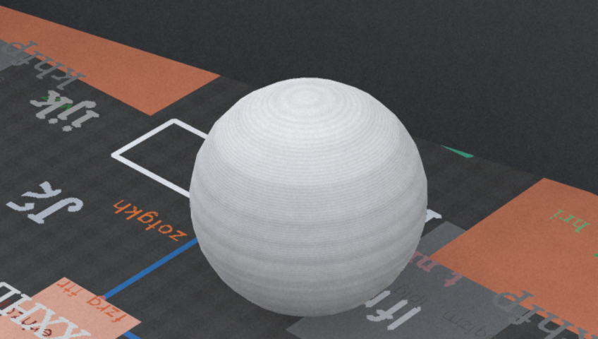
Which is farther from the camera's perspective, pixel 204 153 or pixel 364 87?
pixel 364 87

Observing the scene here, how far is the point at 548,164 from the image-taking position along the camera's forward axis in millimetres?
741

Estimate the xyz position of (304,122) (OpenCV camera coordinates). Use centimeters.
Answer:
(0.1, -1.3, 65.3)

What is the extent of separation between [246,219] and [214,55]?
15.3 cm

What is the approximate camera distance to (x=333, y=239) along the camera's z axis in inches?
25.54

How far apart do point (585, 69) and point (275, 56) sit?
0.113m

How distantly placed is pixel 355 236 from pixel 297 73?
0.452ft

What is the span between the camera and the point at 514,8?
718 millimetres

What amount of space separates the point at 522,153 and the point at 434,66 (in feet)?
0.125

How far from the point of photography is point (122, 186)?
0.745 meters

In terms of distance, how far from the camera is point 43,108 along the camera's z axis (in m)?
0.783

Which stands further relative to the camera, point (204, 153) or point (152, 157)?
point (152, 157)

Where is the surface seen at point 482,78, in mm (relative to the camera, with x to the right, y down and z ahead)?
(56, -28, 738)

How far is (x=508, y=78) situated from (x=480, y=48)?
0.041 feet

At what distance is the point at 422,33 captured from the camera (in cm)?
74.2

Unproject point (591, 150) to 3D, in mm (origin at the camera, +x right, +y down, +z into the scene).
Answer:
(88, -6, 729)

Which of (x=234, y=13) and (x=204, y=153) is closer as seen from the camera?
(x=204, y=153)

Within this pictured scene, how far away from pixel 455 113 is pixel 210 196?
119 millimetres

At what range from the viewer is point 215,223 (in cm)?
65.9

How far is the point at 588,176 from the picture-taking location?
734 mm

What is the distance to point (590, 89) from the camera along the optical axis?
2.354 feet
